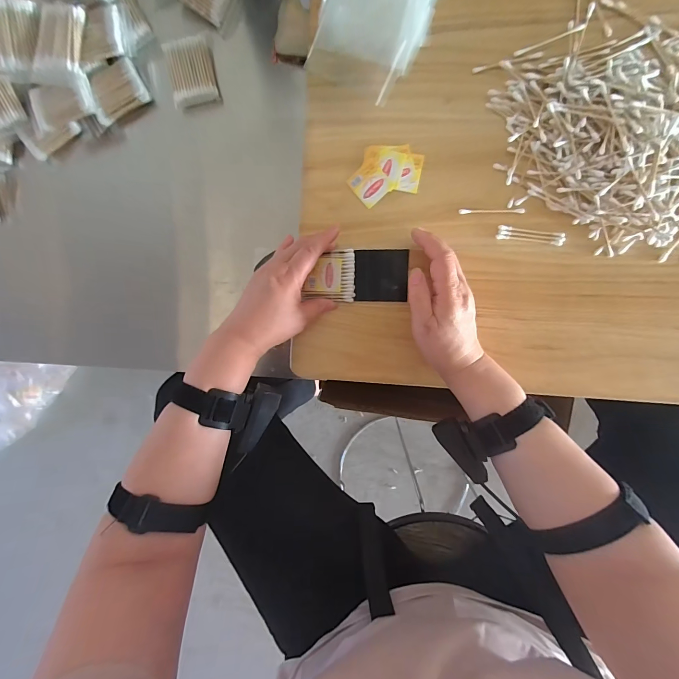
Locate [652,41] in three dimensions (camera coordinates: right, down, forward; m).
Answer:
(0.334, -0.318, 0.354)

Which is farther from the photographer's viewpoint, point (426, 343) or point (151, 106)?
point (151, 106)

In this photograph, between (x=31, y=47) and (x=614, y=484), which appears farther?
(x=31, y=47)

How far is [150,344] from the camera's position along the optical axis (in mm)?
647

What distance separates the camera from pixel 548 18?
363 mm

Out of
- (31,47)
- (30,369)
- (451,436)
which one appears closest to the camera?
(451,436)

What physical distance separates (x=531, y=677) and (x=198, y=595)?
1.045 meters

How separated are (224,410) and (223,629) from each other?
1.053 meters

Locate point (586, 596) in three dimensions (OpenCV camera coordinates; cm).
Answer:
(20.0, 20.8, 26.9)

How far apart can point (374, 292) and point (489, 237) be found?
14.5 centimetres

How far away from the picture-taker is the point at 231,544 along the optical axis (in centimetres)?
44.4

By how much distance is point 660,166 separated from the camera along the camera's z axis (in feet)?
1.137

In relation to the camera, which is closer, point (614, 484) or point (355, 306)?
point (614, 484)

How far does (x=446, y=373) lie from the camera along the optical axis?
339 mm

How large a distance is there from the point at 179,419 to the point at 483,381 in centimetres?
28.8

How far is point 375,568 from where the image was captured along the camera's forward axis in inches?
14.87

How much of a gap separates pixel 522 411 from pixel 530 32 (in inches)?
16.19

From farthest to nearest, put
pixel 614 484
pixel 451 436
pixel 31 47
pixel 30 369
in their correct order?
1. pixel 30 369
2. pixel 31 47
3. pixel 451 436
4. pixel 614 484

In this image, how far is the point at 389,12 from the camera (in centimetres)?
35.9

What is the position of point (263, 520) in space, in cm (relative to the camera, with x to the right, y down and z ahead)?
(-11.5, 27.2, 50.0)

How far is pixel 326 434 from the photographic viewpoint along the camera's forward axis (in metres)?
0.920

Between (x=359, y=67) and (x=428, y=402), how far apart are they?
17.08 inches

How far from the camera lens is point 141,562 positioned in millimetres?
259
